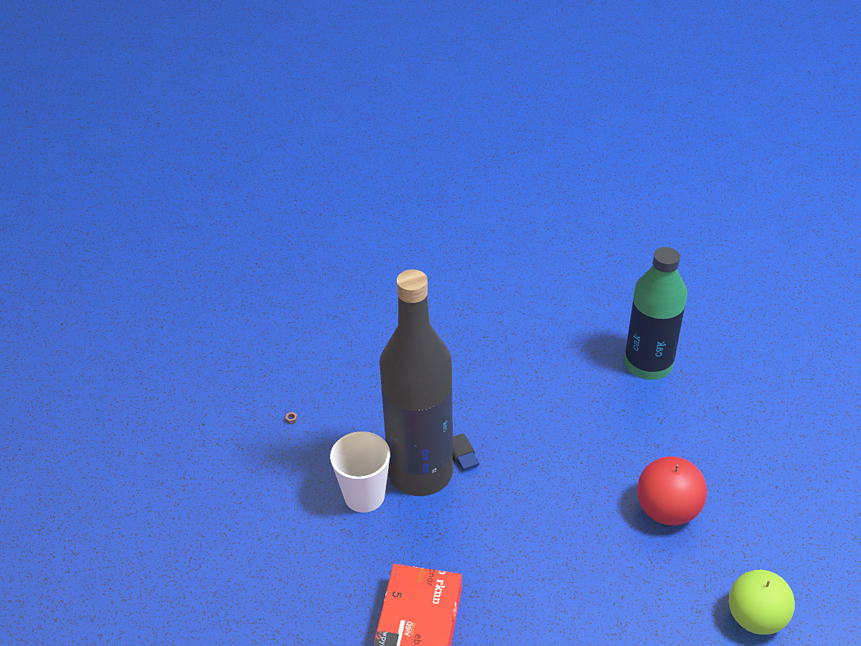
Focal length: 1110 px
How far from the camera would you say the plug seen at (464, 452) is? Tell me briefly.
It's 1.30 m away.
Find the distance between the cup seen at (360, 462) and the camera. Tell me briefly.
Maybe 1.26 m.
Estimate the real-world distance between the bottle seen at (656, 317) and the cup seen at (360, 462). Tell me briefly.
approx 0.39 m
distance from the spot at (380, 479) to the plug seen at (464, 452)? Tell me briefly.
Approximately 0.13 m.
How far does the bottle seen at (656, 317) lie from the point of view of this shot? Tell me briefly.
Estimated at 1.31 m.
What depth would a depth sensor at the camera report for the spot at (279, 80)? Tell me briefly.
Its depth is about 1.89 m.
Compute the depth of the spot at (380, 479) in camera coordinates. Tell me briefly.
The spot at (380, 479) sits about 1.21 m away.
